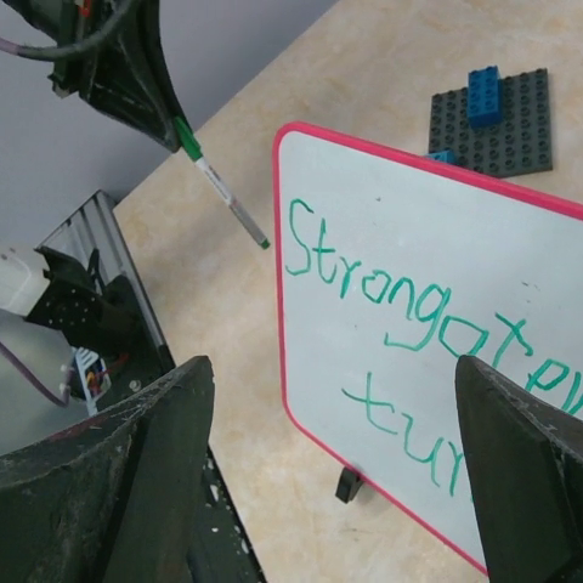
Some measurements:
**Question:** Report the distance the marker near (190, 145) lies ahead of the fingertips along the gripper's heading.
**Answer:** 31.3 centimetres

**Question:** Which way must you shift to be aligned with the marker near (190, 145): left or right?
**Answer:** left

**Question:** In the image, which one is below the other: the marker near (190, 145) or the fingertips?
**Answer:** the fingertips

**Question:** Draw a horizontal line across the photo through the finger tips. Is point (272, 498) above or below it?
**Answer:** below

